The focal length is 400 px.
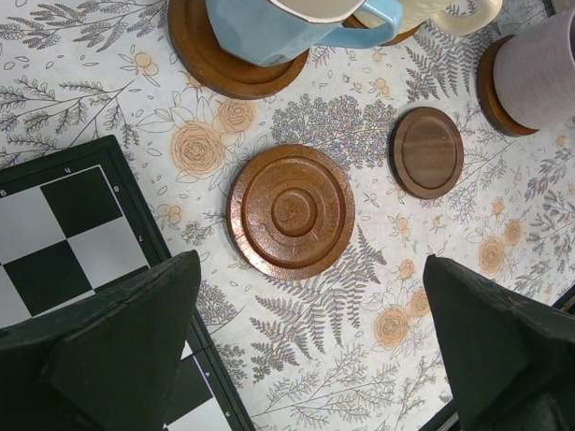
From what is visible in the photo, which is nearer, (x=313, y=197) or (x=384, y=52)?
(x=313, y=197)

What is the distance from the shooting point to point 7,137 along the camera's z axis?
0.866 feet

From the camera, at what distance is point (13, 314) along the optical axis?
0.249 metres

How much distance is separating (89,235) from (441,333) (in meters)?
0.222

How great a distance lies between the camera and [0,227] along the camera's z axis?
0.809ft

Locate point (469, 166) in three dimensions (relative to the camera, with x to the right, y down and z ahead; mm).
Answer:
(193, -51, 409)

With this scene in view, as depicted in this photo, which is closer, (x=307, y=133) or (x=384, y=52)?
(x=307, y=133)

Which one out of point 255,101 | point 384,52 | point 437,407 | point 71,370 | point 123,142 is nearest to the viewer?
point 71,370

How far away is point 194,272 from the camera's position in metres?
0.146

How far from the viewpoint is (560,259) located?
0.469 m

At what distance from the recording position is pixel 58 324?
0.271ft

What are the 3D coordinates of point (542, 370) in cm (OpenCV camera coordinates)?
(4.9, 3.0, 7.3)

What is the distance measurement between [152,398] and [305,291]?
0.238 m

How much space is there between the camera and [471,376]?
0.105 meters

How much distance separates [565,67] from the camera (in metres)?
0.331

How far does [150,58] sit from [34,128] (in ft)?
0.294

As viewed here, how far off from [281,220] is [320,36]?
5.69 inches

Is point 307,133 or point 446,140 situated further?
point 446,140

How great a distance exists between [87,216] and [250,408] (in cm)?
19.2

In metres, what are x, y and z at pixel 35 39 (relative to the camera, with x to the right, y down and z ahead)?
(-0.161, -0.113, 0.268)

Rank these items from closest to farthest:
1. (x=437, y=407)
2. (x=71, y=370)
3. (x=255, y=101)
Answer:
(x=71, y=370), (x=255, y=101), (x=437, y=407)

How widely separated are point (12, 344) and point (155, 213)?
0.237m

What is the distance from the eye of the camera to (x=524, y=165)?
440 mm
